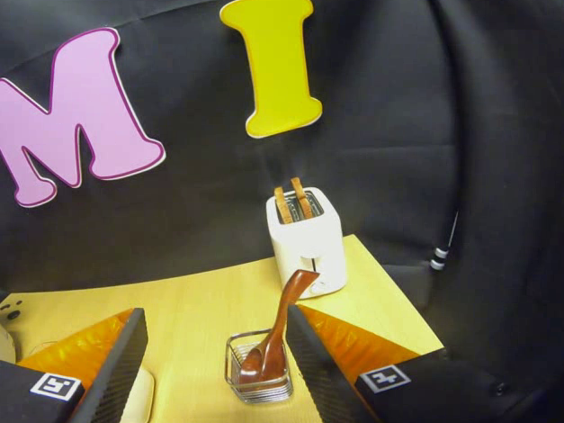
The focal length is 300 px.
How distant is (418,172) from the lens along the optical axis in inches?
23.92

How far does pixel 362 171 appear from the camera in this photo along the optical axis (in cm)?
62.8

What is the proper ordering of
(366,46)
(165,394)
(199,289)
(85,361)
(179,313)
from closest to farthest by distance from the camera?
(85,361), (165,394), (366,46), (179,313), (199,289)

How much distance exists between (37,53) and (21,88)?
0.081 metres

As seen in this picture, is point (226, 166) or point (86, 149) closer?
point (86, 149)

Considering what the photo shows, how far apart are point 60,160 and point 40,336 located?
50.5cm

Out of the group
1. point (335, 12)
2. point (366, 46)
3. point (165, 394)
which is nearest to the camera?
point (165, 394)

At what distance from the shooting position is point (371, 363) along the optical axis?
0.095 meters

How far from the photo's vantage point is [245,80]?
45.1 centimetres

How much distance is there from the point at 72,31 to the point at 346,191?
0.667 meters

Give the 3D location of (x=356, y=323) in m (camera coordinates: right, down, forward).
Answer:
(0.139, 0.216, 0.457)

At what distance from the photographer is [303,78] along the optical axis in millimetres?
486

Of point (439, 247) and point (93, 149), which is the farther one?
point (439, 247)

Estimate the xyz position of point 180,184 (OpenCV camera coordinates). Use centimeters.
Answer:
(-19.6, -6.0, 53.2)

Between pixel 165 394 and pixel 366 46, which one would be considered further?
pixel 366 46

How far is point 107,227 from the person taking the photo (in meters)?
0.535

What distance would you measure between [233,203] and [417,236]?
476 mm

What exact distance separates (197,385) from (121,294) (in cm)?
39.2

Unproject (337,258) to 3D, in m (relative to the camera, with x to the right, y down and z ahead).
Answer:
(0.102, 0.094, 0.503)

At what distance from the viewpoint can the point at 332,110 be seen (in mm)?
551

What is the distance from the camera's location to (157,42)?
0.358 m

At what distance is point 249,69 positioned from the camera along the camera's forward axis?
440 millimetres

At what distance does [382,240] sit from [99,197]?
2.192 feet
